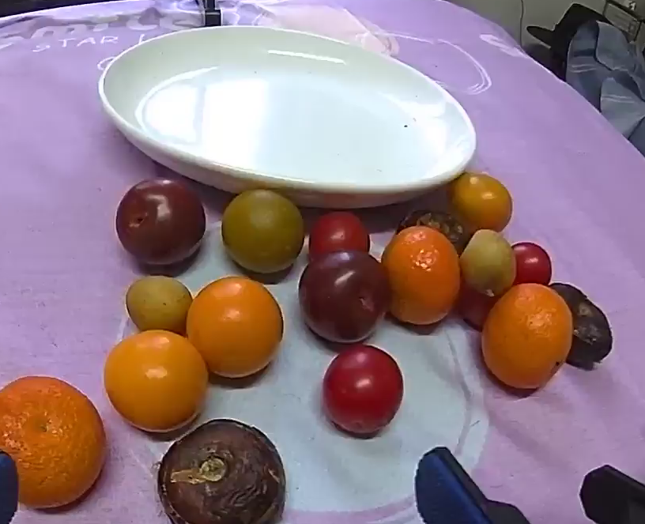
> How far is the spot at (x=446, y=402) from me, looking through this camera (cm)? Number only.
19.7
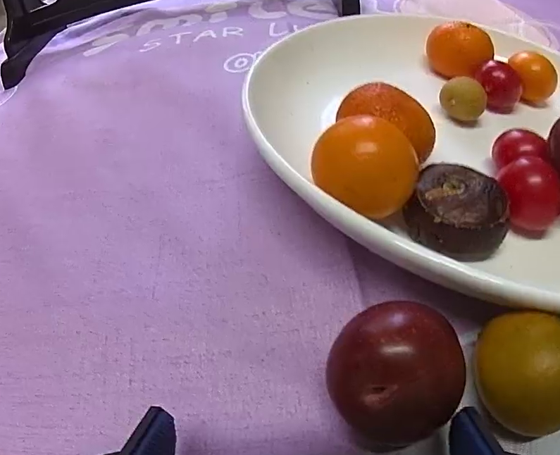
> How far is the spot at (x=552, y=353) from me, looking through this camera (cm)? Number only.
10.1
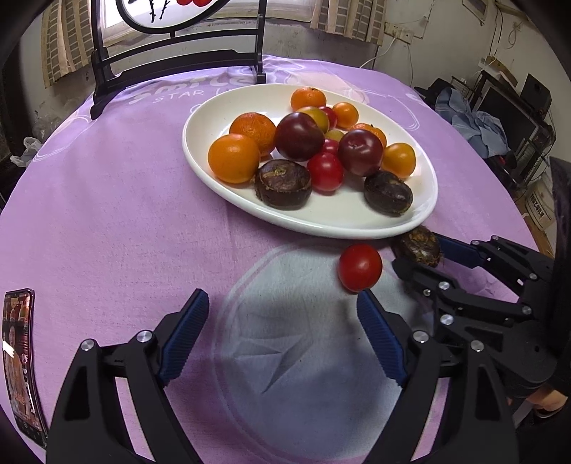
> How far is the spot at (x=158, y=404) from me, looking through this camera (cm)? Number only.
4.0
